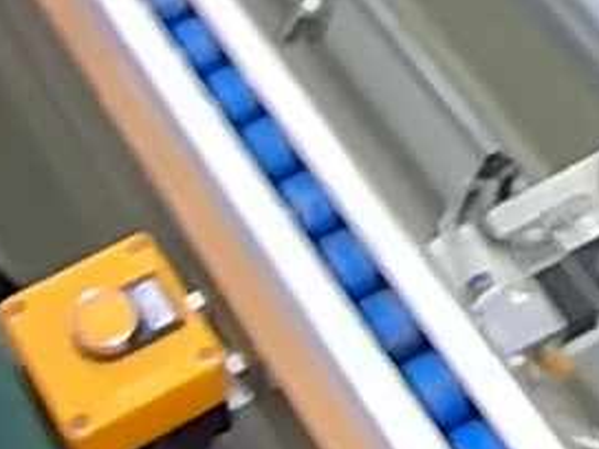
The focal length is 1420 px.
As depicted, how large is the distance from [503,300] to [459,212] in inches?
2.62

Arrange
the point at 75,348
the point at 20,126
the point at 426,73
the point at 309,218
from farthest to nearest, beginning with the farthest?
the point at 20,126 > the point at 426,73 > the point at 309,218 > the point at 75,348

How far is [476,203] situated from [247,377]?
0.602ft

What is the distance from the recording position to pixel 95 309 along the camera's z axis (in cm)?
59.7

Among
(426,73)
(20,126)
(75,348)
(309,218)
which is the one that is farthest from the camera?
(20,126)

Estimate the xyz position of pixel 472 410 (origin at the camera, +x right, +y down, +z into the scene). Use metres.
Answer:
(0.074, 0.080, 0.607)

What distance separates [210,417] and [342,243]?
0.328 ft

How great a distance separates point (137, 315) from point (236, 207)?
82mm

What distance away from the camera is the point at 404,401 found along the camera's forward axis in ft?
2.014

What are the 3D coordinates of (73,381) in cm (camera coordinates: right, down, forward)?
(-9.3, 6.5, 59.3)

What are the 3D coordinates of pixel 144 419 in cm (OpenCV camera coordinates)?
(-6.5, 8.1, 59.6)

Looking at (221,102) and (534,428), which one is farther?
(221,102)

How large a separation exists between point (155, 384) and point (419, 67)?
0.759 meters

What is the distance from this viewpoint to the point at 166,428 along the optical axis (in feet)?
1.983

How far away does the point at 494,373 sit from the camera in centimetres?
62.2

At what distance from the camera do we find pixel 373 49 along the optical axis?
1.332 metres

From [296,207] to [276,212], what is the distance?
0.010 m

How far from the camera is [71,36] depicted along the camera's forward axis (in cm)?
68.7

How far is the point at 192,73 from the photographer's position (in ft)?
2.319

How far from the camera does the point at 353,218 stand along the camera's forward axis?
663 mm

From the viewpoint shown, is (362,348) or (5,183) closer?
(362,348)

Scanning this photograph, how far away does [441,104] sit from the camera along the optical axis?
1305 millimetres

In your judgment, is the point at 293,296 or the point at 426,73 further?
the point at 426,73
